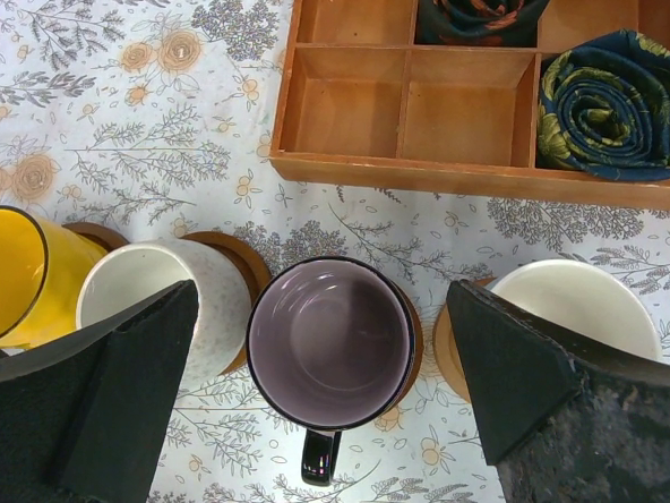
How far am I from the yellow cup at (24, 267), measured at the fingertips (centimeters)?
Answer: 28.6
How far am I from the round brown wooden coaster at (248, 262), measured at the fingertips (centimeters)?
Answer: 19.0
How far am I from the dull purple-grey mug at (332, 333), measured at the fingertips (centimeters)?
Answer: 17.1
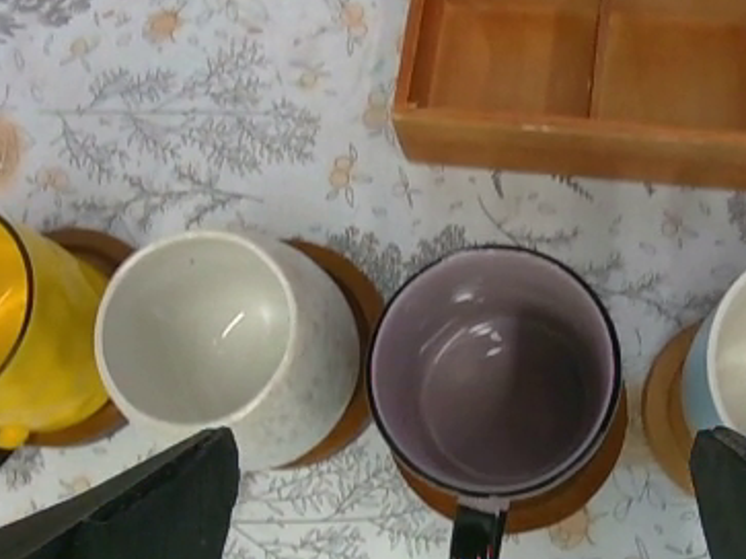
How far am I from the round brown wooden coaster at (362, 292), measured at the fingertips (centimeters)?
Answer: 23.7
How far am I from the dull purple-grey mug at (494, 348), measured at the fingertips (centimeters)?
Answer: 21.7
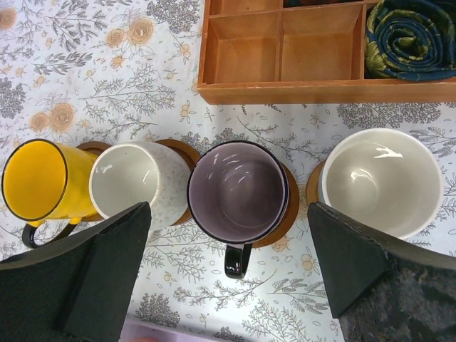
How far am I from the round brown wooden coaster at (282, 231), measured at the fingertips (centimeters)?
Answer: 17.6
How far am I from the glossy yellow ceramic mug at (46, 174), measured at the fingertips (centimeters)?
Answer: 29.9
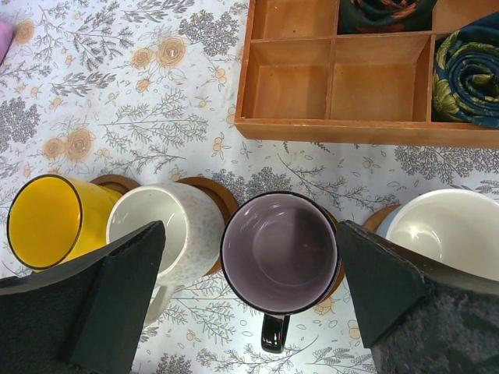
How far am I from the dull purple-grey mug at (279, 257), measured at the fingertips (centimeters)?
Answer: 16.2
How far am I from the yellow cup at (58, 217), measured at the fingertips (centimeters)?
Answer: 27.9
